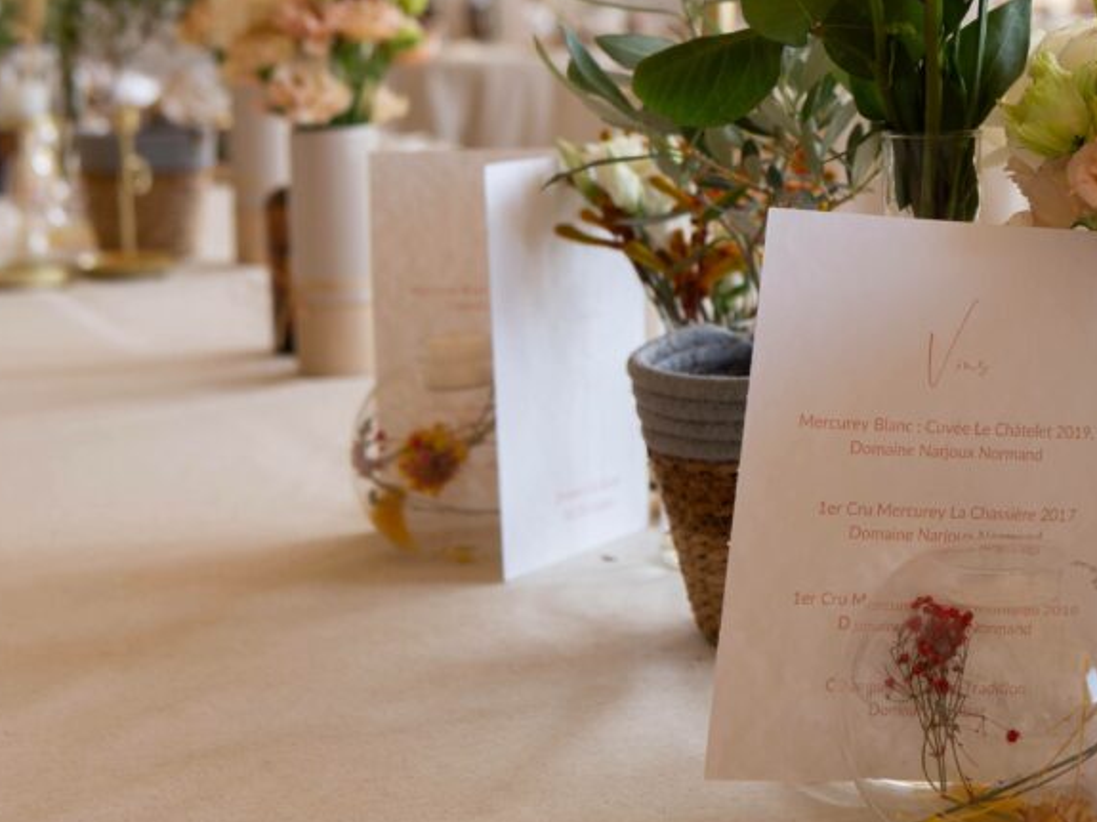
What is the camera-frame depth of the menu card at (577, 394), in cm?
120.6
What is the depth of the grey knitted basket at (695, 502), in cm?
99.7
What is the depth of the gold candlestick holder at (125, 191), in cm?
255.7
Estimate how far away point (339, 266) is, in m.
1.773
